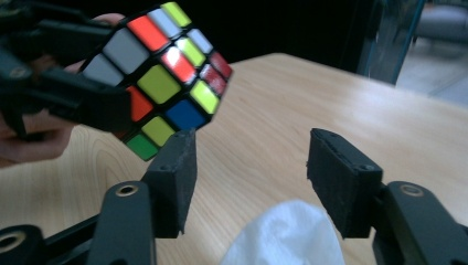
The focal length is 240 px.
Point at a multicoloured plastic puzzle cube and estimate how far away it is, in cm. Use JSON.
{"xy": [158, 59], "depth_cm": 11.1}
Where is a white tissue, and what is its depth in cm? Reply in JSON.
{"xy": [288, 237], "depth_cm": 18.6}
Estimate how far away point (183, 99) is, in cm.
11.8
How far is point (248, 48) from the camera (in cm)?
133.4
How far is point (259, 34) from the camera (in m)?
1.347
